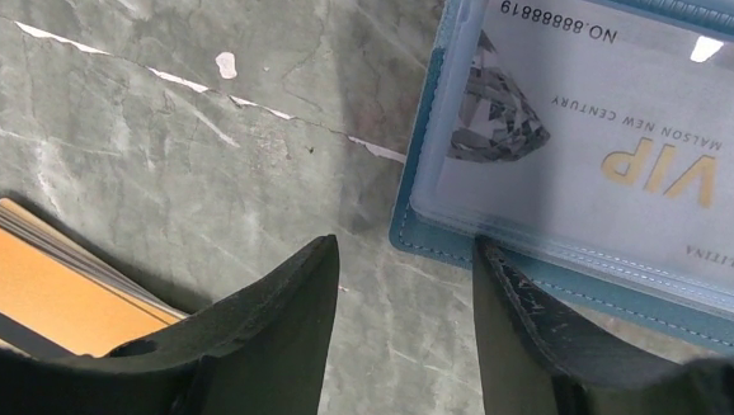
Need to know if the point at (x=300, y=28) is further from the camera than the point at (x=187, y=193).
A: Yes
B: No
Answer:
B: No
Of the point at (x=396, y=107) and the point at (x=358, y=296), which is a longer way from the camera?
A: the point at (x=358, y=296)
B: the point at (x=396, y=107)
Answer:
A: the point at (x=358, y=296)
How far into the scene is the point at (x=682, y=265), counting from the camera?
A: 31.5cm
B: 12.8cm
C: 20.0cm
D: 8.1cm
Answer:
B: 12.8cm
Depth of the point at (x=626, y=118) from the viewer?
A: 11.4cm
B: 5.4cm
Answer:
A: 11.4cm
The point at (x=194, y=80) is how far from the camera?
A: 32.9cm
B: 7.1cm
C: 3.3cm
D: 15.3cm
Answer:
D: 15.3cm
dist the point at (x=300, y=28) to the point at (x=682, y=265)?
A: 5.4cm
B: 11.2cm
Answer:
B: 11.2cm
Could you tell me how far apart the point at (x=358, y=296) and the point at (x=194, y=80) really are?
A: 17.2cm
B: 7.9cm
C: 3.6cm
Answer:
B: 7.9cm
